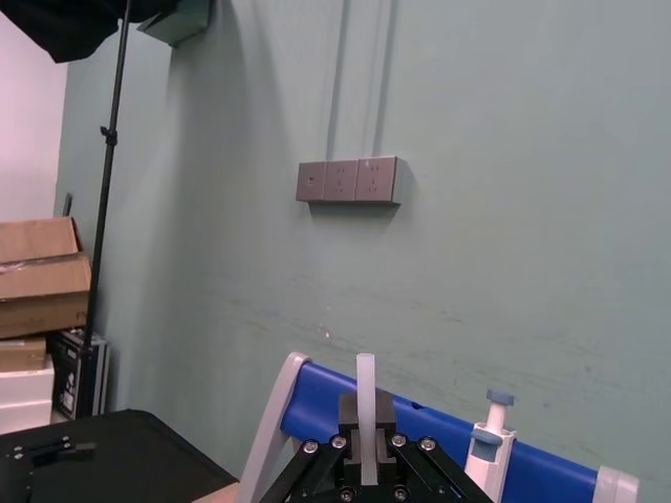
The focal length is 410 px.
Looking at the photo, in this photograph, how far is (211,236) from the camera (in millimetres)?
1235

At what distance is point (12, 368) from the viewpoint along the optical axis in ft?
4.853

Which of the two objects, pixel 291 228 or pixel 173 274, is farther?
pixel 173 274

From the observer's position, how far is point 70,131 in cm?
221.4

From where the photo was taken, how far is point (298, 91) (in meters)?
1.016

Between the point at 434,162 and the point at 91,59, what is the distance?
2.098m

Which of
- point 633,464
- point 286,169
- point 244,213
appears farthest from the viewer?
point 244,213

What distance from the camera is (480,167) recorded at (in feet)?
2.310

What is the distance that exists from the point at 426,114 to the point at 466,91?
8.2 centimetres

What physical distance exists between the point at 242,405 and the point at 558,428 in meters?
0.769

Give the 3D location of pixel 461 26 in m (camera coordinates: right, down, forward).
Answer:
(0.221, -0.420, 0.742)

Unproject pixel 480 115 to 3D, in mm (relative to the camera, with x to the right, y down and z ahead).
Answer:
(244, -246, 710)

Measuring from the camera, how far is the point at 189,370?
1273mm

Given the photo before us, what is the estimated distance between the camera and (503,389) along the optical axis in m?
0.655

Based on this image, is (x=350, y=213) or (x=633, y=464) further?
(x=350, y=213)

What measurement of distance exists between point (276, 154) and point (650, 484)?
95.2 centimetres

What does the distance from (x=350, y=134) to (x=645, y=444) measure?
2.399ft

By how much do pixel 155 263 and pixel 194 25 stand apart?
0.800 meters

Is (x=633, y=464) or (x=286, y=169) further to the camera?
(x=286, y=169)

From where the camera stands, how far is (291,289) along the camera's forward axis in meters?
0.989

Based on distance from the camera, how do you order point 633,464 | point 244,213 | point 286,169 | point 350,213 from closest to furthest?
point 633,464, point 350,213, point 286,169, point 244,213

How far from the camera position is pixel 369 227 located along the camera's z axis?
33.46 inches

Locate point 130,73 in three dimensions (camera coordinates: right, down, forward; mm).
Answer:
(-871, -769, 1705)
